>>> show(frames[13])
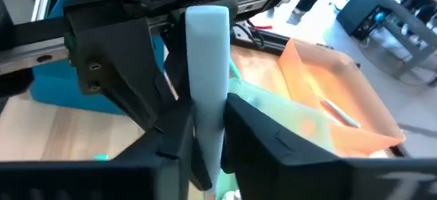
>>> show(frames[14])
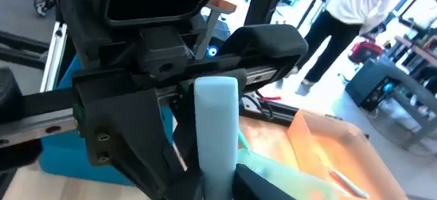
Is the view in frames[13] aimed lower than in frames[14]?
yes

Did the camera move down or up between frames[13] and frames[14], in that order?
up

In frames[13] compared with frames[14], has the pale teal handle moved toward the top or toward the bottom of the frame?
toward the top

